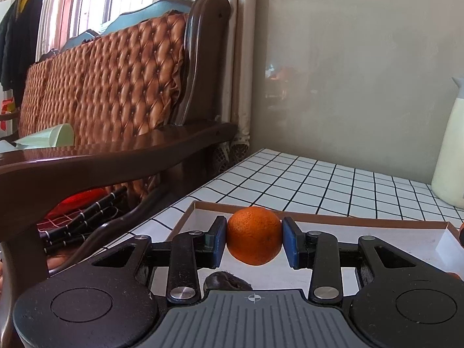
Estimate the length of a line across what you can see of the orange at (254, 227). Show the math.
True span ≈ 3.5 cm
Endpoints: (254, 206), (254, 265)
Apparent span = 265 - 206 = 59 px
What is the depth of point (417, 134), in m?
0.493
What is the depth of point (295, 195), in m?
0.404
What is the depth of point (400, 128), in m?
0.511
